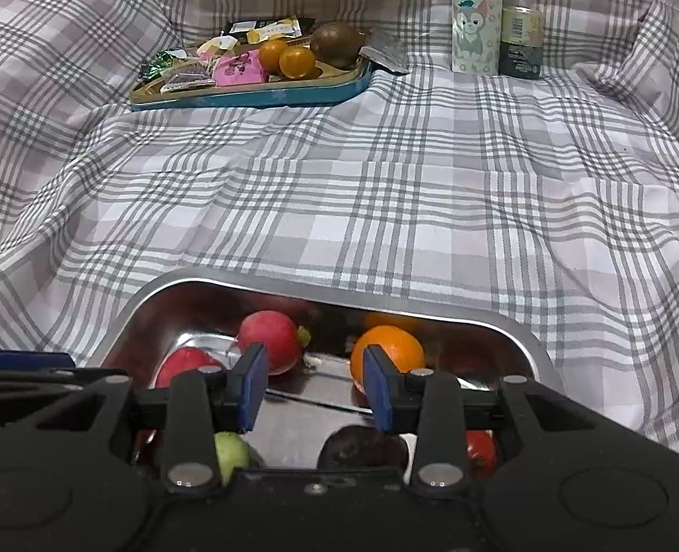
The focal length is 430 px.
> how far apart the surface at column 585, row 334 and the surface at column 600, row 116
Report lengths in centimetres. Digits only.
29.2
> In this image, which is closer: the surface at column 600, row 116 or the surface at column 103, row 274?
surface at column 103, row 274
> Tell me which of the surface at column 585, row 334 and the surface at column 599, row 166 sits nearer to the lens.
surface at column 585, row 334
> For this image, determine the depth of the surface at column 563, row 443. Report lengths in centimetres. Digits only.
6.2
